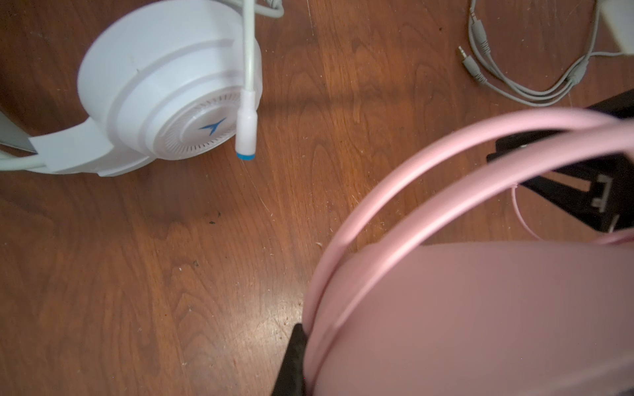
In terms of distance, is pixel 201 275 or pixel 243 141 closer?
pixel 243 141

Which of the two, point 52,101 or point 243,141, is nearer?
point 243,141

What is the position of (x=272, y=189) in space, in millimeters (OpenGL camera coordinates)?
(-35, 13, -201)

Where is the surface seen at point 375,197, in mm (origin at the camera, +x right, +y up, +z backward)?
(20, 2, -69)

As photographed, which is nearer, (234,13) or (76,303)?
(234,13)

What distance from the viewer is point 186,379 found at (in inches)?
7.34

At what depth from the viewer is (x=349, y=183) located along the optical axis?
0.22m

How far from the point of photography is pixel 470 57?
0.24m

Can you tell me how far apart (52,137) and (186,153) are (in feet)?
0.20

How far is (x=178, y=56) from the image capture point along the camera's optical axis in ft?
0.31

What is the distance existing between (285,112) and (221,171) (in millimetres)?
75

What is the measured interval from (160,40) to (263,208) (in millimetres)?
128

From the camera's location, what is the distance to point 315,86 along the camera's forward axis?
0.21m

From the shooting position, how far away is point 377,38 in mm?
223

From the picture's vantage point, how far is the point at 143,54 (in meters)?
0.09

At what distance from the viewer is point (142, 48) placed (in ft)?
0.29

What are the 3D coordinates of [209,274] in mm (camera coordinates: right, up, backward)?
(-87, -55, -189)

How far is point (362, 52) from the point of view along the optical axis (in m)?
0.22

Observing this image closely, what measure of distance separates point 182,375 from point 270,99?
23.3 cm

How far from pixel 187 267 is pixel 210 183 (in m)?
0.07

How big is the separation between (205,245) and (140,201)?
0.06m
